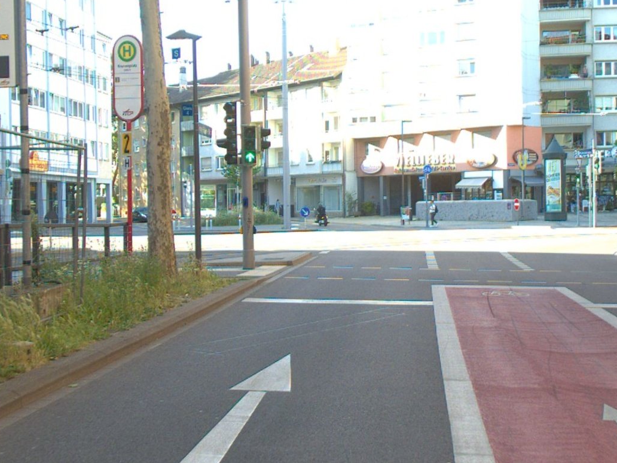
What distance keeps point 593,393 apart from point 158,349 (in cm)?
450

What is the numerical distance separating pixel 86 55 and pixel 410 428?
76047 millimetres

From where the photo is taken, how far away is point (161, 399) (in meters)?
7.65

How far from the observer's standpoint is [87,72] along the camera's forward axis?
79.0 metres

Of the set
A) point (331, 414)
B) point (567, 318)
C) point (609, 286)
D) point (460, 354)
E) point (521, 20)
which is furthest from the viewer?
point (521, 20)

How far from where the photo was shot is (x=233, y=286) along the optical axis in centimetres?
1611

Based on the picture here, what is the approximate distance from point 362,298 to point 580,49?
68.0 meters

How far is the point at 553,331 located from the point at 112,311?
523cm

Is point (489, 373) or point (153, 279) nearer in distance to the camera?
point (489, 373)

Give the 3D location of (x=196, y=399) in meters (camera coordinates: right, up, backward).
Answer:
(-0.86, -1.25, -7.58)

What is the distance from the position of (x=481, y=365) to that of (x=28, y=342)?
13.6 ft

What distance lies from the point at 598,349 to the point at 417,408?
11.8 ft

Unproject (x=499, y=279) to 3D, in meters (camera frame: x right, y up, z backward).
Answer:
(3.81, -0.91, -19.18)

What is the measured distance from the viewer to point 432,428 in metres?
6.64

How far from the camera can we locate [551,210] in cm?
6526

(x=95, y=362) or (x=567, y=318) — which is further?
(x=567, y=318)

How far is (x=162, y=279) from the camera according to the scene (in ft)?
46.0

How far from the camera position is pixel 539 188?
259 ft

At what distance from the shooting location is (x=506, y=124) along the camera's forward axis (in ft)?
250

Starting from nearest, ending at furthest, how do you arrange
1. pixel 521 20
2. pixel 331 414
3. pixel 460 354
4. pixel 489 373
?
pixel 331 414, pixel 489 373, pixel 460 354, pixel 521 20

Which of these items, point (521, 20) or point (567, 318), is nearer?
point (567, 318)

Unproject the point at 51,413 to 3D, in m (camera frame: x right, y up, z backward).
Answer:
(-1.85, -1.25, -7.06)

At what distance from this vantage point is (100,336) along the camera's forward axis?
1003 cm
